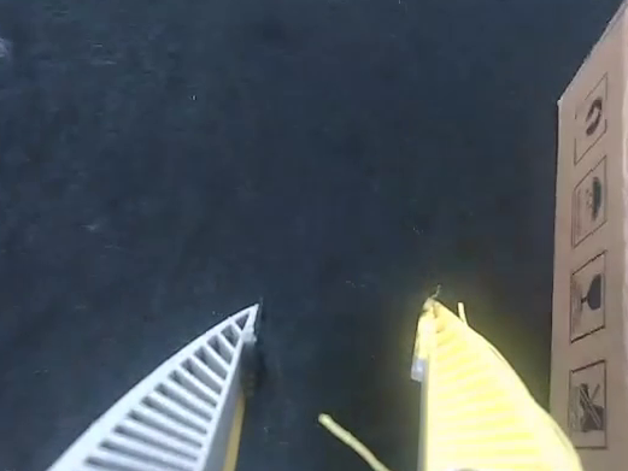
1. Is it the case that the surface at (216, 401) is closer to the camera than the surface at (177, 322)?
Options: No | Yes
Yes
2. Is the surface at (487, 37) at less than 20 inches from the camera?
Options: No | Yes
Yes
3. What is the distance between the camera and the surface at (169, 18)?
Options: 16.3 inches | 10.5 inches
10.5 inches
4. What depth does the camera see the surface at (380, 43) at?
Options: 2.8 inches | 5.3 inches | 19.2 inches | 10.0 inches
10.0 inches
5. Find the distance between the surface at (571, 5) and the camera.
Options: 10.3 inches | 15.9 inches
10.3 inches
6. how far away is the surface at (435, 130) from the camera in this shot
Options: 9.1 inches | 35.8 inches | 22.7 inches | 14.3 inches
9.1 inches
